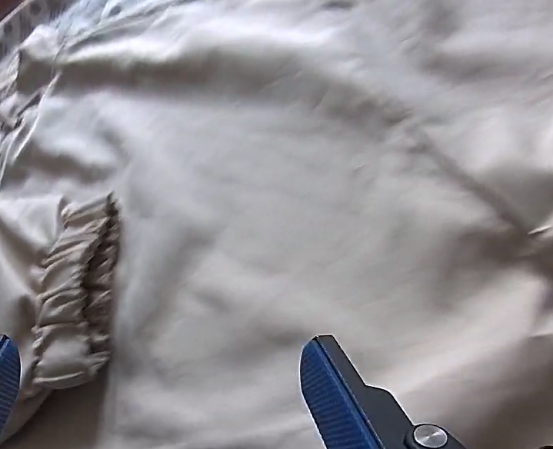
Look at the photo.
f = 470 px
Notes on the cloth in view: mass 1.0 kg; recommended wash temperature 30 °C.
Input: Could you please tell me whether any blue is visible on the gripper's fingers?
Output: Yes, there is.
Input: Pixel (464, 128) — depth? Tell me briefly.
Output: The depth is 11.8 centimeters.
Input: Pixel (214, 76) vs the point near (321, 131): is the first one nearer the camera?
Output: nope
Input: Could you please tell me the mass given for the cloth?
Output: 1.0 kg
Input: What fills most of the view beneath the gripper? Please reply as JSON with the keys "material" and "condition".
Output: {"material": "fabric", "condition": "wrinkled"}
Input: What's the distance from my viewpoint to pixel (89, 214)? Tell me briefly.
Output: About 15.3 centimeters from the camera.
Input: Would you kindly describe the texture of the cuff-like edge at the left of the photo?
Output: Gathered and ruffled
